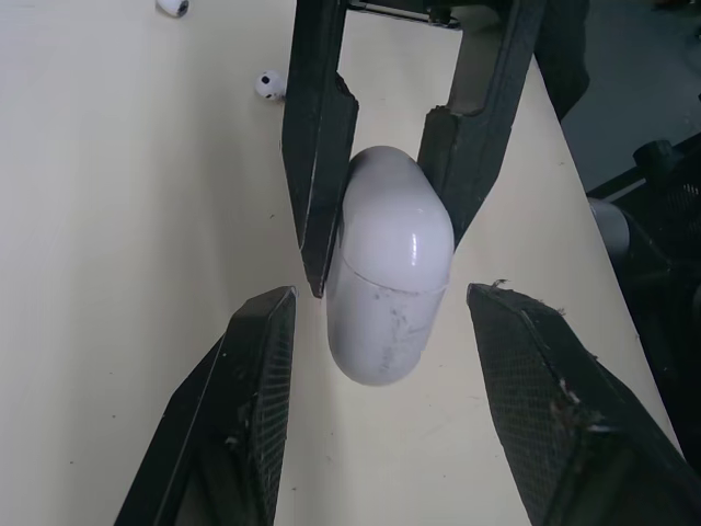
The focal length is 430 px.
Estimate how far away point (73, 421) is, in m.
0.160
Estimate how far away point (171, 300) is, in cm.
18.4
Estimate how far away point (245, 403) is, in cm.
6.3
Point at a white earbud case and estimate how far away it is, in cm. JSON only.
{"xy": [390, 286], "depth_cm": 7.6}
